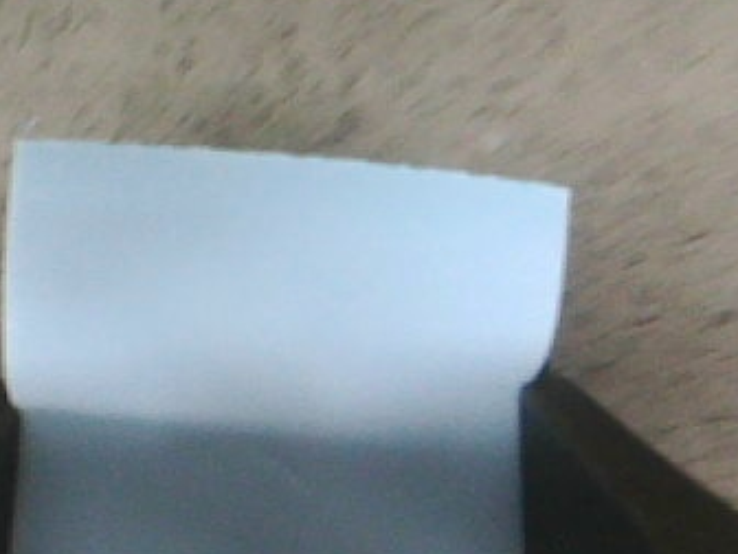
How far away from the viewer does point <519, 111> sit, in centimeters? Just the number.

22.2

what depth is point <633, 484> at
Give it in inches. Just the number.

3.8

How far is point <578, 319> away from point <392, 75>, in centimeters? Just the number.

6.1

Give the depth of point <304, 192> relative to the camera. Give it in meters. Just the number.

0.110

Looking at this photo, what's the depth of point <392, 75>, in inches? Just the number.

8.6

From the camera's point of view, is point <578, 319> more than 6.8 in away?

yes

